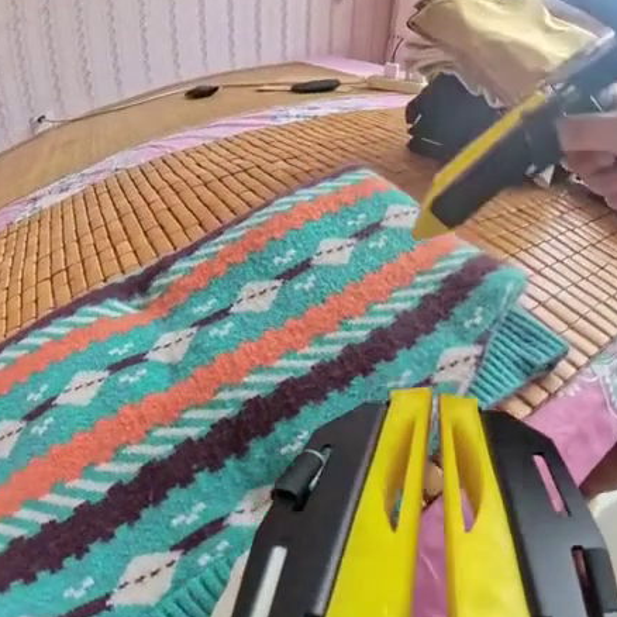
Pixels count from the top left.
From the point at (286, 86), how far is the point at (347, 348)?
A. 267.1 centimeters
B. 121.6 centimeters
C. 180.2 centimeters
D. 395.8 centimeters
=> B
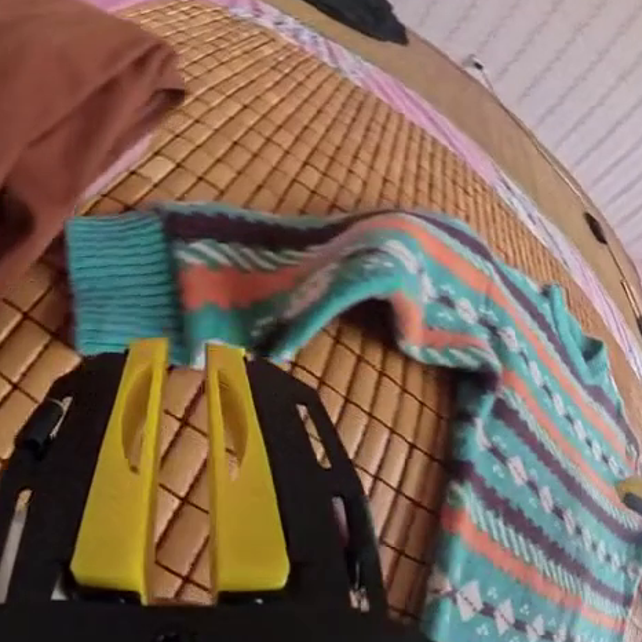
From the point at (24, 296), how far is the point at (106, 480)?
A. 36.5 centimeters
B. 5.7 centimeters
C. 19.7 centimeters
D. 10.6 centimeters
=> C
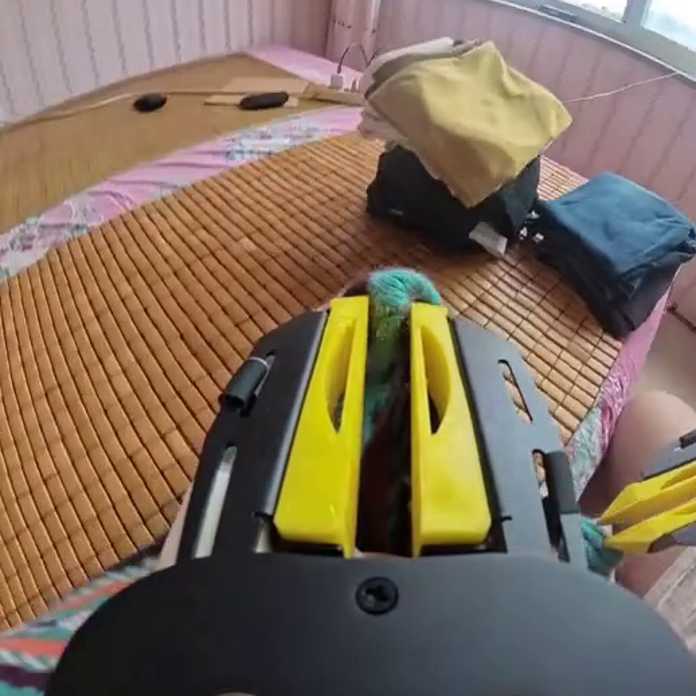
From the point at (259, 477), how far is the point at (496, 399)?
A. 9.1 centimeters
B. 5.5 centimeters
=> B
